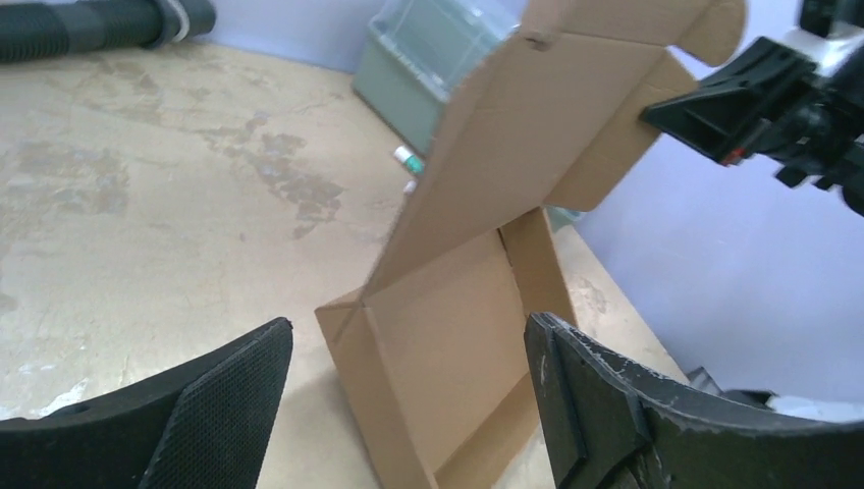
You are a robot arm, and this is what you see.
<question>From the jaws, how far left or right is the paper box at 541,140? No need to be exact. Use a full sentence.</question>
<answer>In the left-right direction, the paper box is displaced from the claw by 82 mm to the right.</answer>
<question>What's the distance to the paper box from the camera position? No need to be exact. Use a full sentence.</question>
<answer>The depth of the paper box is 312 mm.</answer>
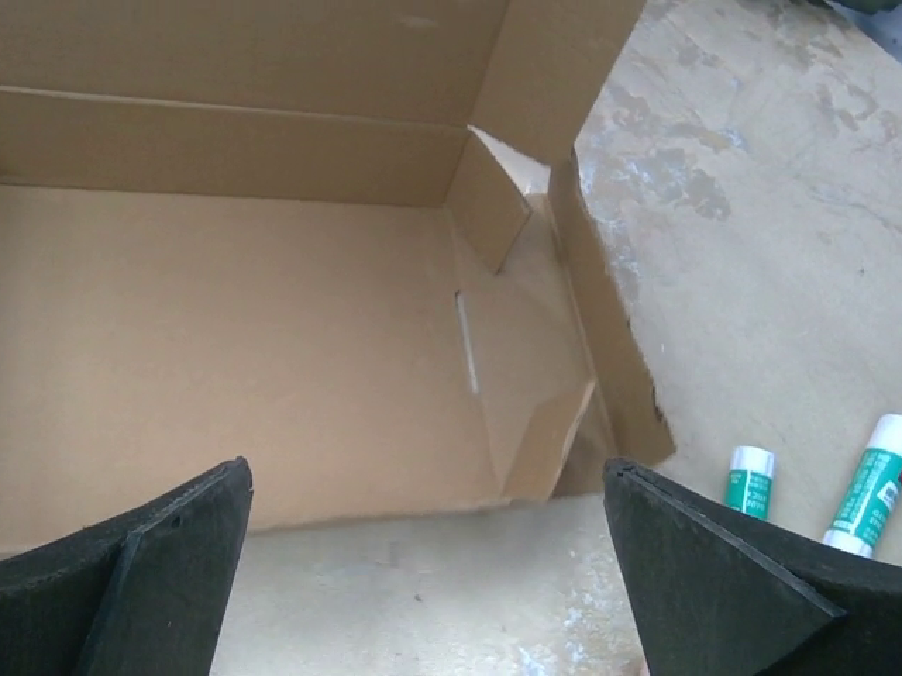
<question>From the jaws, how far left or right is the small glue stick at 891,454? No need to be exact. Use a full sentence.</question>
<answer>In the left-right direction, the small glue stick at 891,454 is displaced from the claw by 218 mm to the right.</answer>
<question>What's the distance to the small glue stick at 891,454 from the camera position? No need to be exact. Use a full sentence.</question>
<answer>The depth of the small glue stick at 891,454 is 287 mm.</answer>
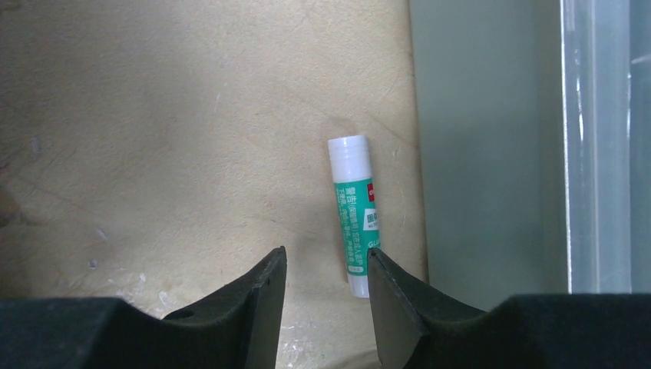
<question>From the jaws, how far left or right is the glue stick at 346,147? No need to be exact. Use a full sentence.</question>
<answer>In the left-right direction, the glue stick is displaced from the claw by 9 mm to the right.</answer>
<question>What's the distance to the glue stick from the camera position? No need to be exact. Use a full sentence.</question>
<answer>The depth of the glue stick is 158 mm.</answer>
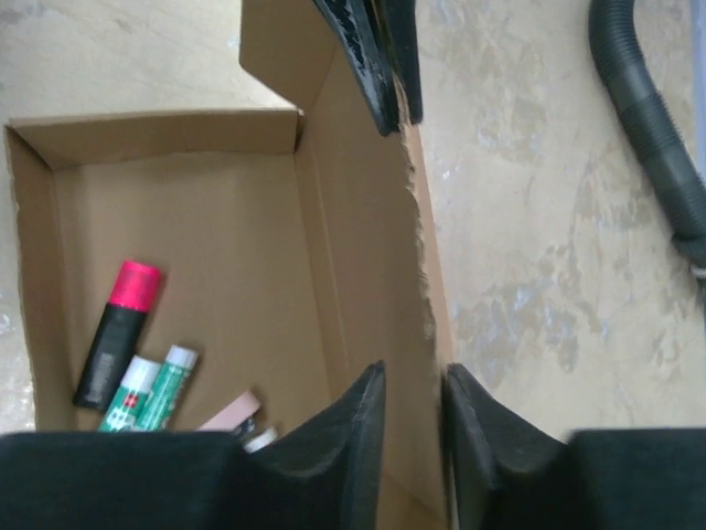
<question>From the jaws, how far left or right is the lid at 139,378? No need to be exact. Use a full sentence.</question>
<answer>In the left-right direction, the lid at 139,378 is displaced from the claw by 197 mm to the left.</answer>
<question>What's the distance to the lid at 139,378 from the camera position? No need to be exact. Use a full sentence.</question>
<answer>The depth of the lid at 139,378 is 334 mm.</answer>
